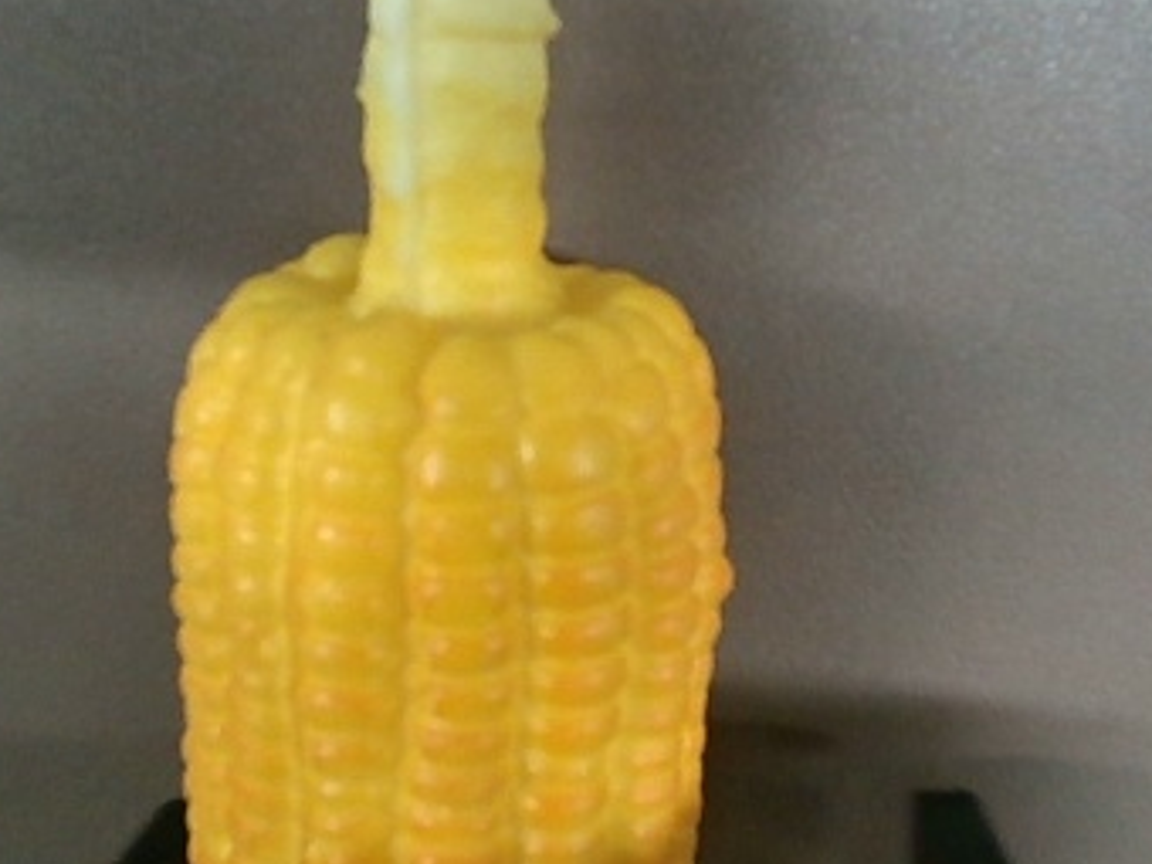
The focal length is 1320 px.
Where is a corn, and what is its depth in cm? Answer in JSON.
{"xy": [445, 618], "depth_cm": 10.1}
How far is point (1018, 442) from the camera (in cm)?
14.5
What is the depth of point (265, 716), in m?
0.11
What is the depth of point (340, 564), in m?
0.10
